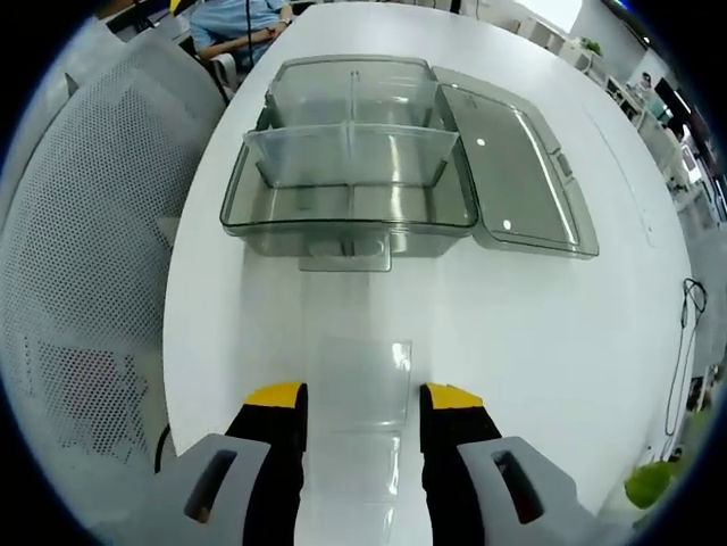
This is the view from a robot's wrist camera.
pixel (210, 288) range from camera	130 mm
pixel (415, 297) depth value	132 mm
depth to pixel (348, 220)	90 mm
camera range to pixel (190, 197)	147 mm
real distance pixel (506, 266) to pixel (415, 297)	66 mm
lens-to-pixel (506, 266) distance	137 mm
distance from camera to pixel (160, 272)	136 mm
